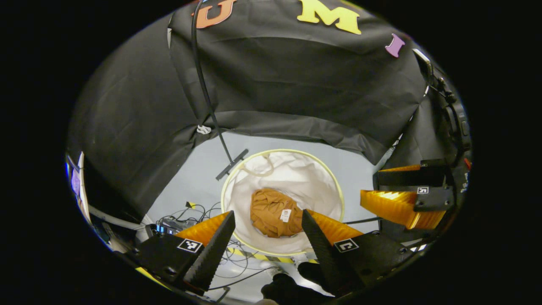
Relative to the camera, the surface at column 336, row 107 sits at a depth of 0.75 m.
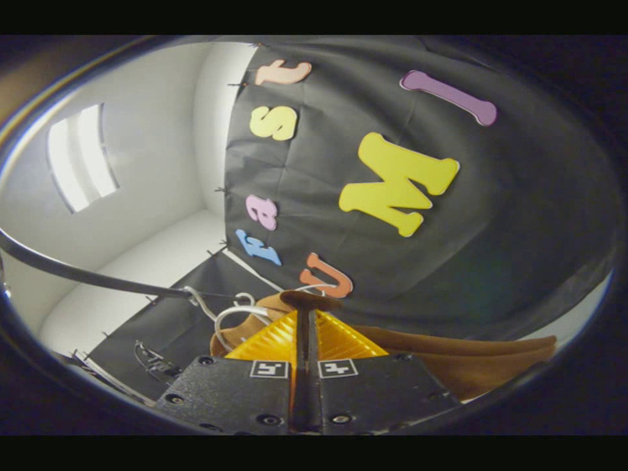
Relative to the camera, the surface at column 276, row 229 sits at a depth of 0.93 m.
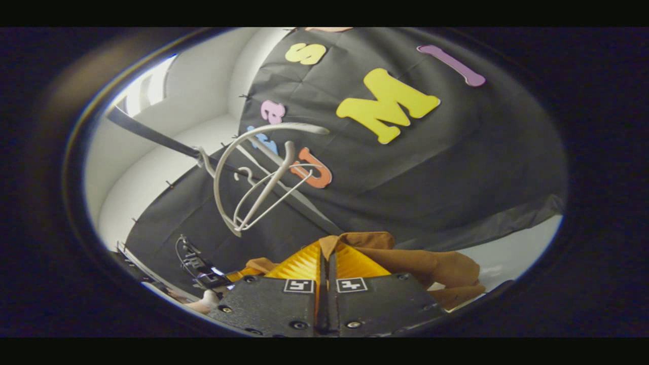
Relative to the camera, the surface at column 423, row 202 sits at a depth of 0.69 m.
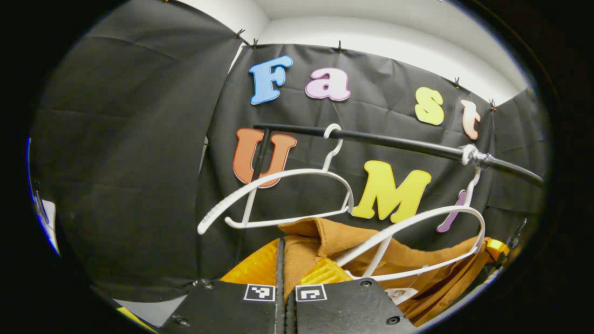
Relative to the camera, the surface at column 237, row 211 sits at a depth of 0.79 m.
